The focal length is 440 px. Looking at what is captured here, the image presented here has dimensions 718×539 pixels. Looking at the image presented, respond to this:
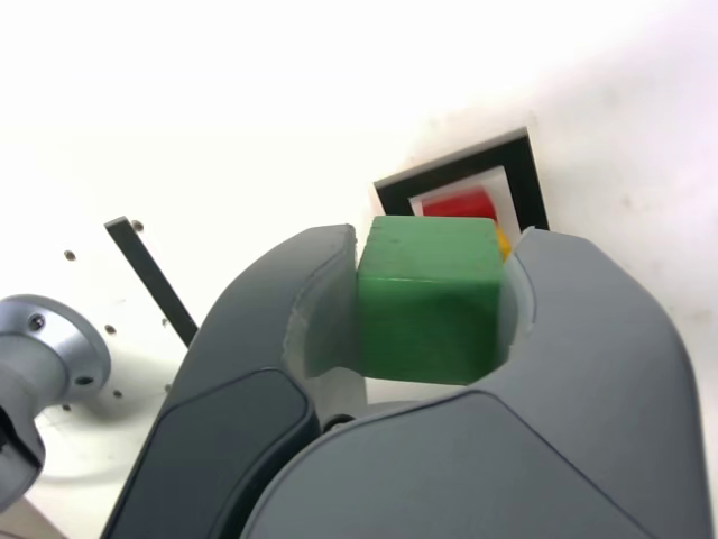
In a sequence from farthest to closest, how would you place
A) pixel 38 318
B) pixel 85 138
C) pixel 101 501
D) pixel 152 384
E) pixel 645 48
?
pixel 101 501, pixel 152 384, pixel 38 318, pixel 85 138, pixel 645 48

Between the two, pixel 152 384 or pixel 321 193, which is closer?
pixel 321 193

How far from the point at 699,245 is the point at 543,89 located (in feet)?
0.490

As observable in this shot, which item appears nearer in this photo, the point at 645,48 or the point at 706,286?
the point at 645,48

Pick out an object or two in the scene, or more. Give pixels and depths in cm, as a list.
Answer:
- green cube (431,326): 11.4 cm

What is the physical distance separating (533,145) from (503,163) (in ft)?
0.065

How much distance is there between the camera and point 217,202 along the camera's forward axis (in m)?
0.297

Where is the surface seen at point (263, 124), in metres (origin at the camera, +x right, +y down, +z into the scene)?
(-0.058, -0.091, 0.271)

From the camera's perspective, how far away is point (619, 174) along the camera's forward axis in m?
0.267

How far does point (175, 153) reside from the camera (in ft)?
0.933

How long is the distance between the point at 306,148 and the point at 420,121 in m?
0.072

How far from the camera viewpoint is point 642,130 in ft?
0.838

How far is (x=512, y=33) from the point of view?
238 mm

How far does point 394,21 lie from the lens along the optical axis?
24.1cm

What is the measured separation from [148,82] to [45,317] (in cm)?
20.3

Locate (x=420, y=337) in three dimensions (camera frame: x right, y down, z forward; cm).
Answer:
(1.7, 1.8, 11.6)

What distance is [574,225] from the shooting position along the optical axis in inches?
11.17

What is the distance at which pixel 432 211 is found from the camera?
0.276 m
